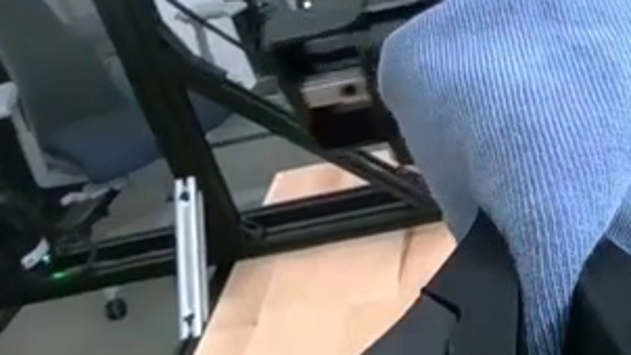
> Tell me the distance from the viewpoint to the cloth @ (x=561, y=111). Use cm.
8.9 cm
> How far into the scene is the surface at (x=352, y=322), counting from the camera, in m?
0.616 m
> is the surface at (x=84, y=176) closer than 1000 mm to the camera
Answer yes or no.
No
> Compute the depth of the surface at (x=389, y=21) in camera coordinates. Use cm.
20.6 cm
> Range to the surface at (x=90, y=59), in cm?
261.4 cm
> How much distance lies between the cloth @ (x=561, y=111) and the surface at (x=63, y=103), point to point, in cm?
243.9 cm
